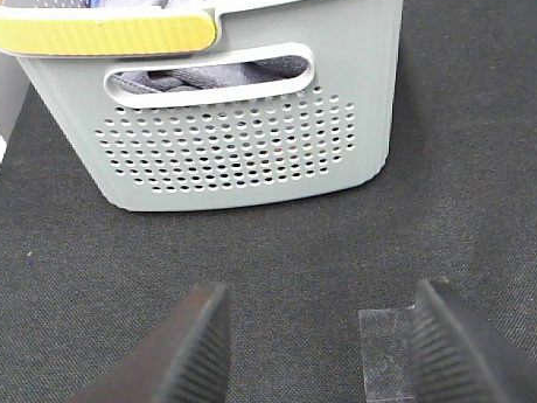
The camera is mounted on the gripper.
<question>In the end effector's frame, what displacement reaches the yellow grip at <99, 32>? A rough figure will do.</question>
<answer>Move the gripper 11 cm left, 3 cm up and 21 cm forward.</answer>
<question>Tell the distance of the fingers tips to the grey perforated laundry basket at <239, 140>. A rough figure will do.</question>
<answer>It's 27 cm.</answer>
